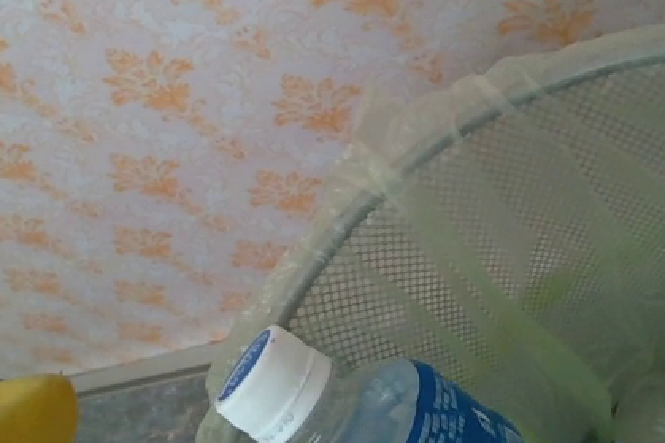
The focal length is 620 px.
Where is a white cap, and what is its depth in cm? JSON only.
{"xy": [275, 388], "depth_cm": 17.5}
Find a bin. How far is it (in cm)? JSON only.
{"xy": [557, 229], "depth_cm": 24.2}
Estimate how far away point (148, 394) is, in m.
0.64
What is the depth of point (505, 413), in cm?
31.0
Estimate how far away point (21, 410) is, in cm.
8.0
